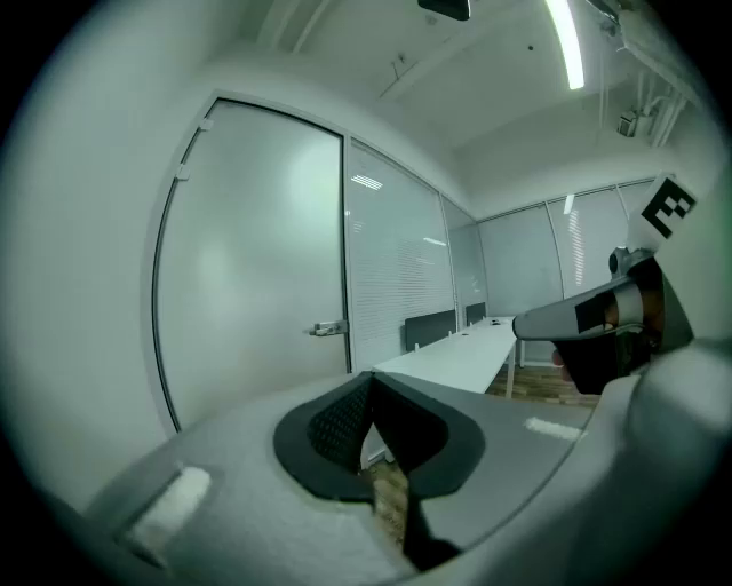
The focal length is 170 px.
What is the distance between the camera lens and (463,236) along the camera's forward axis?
2004mm

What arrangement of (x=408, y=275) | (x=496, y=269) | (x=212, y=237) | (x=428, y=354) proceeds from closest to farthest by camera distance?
(x=212, y=237) < (x=428, y=354) < (x=408, y=275) < (x=496, y=269)

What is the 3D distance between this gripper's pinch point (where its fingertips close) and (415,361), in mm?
978

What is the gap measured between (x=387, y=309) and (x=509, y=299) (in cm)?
219.8

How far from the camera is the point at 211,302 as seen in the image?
0.533 meters

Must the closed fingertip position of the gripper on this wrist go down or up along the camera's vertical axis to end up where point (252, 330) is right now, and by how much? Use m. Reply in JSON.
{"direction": "down", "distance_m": 0.110}

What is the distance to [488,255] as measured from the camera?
7.734ft

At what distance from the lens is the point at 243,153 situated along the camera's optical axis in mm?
613

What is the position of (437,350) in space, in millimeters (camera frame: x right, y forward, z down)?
(480, 1107, 417)

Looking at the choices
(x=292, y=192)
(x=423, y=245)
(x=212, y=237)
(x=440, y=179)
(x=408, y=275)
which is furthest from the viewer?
(x=440, y=179)

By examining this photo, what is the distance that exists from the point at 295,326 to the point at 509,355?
1.634 meters

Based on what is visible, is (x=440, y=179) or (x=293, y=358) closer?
(x=293, y=358)

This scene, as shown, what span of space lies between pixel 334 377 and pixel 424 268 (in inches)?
41.71

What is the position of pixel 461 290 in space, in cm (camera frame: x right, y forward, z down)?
(102.5, 175.4, -0.3)

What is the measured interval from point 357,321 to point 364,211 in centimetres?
69.0

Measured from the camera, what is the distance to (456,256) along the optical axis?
5.832ft

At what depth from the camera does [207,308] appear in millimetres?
523

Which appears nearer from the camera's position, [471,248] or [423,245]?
[423,245]

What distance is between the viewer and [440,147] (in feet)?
7.256

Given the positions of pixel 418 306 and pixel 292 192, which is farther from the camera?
pixel 418 306

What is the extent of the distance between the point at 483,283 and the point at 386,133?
2298 millimetres

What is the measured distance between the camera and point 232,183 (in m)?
0.593

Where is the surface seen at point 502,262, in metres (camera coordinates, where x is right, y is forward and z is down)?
(2.032, 2.201, -0.419)

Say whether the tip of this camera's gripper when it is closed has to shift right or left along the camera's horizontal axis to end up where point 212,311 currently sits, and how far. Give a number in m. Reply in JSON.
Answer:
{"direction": "left", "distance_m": 0.611}

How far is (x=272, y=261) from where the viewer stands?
27.67 inches

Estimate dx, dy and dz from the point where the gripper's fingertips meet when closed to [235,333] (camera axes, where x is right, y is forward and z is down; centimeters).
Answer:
(-53.9, 47.0, 12.0)

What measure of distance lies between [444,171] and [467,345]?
2.311 m
